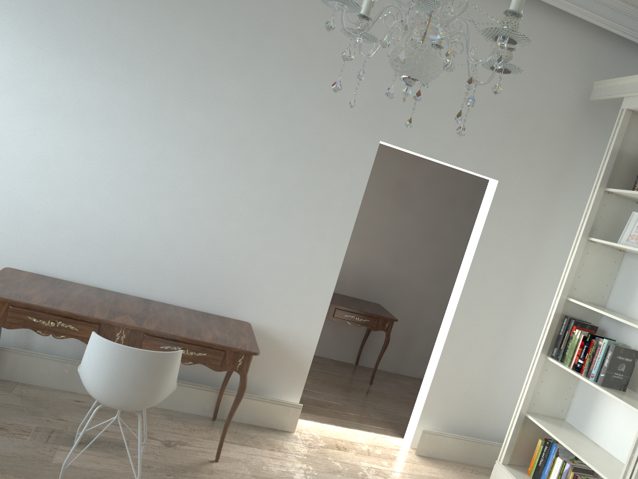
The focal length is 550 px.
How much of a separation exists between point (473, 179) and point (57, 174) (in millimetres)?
3859

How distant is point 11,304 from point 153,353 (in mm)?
822

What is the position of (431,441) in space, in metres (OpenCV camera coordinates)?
(0.80, 1.43, 3.92)

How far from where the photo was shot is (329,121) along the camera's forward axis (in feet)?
11.4

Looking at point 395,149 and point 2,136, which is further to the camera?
point 395,149

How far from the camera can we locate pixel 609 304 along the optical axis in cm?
366

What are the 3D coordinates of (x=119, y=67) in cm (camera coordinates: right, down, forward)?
(-114, -99, 317)

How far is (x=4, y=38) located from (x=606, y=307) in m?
4.01

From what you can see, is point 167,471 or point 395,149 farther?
point 395,149

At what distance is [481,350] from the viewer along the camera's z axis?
13.1ft

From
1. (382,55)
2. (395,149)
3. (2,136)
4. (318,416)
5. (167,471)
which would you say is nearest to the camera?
(167,471)

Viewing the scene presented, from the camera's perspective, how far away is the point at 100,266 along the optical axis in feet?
10.9

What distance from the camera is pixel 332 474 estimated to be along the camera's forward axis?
3280 millimetres

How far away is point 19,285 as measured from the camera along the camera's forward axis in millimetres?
2875

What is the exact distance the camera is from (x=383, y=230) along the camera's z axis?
5408 mm

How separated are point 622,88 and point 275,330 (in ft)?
8.85

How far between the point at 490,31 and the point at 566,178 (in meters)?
2.89

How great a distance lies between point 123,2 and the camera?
10.2 ft

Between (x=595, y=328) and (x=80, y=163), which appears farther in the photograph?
(x=595, y=328)

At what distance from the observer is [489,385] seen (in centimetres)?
406

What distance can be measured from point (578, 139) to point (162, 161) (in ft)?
9.30

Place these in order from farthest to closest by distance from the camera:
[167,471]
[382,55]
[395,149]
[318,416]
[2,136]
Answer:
1. [395,149]
2. [318,416]
3. [382,55]
4. [2,136]
5. [167,471]

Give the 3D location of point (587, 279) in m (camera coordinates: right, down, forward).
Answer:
(1.76, 0.26, 3.62)
